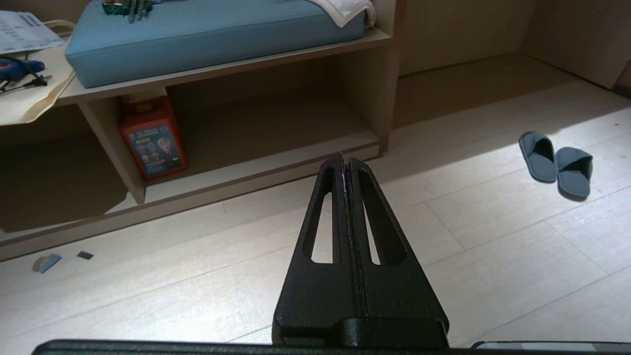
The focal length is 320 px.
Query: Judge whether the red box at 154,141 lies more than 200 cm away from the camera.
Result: No.
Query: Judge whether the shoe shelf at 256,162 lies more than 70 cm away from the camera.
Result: Yes.
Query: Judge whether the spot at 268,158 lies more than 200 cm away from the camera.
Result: No.
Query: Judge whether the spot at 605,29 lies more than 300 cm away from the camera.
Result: No.
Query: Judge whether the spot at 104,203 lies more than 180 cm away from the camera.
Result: No.
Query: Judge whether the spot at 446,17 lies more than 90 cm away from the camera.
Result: Yes.
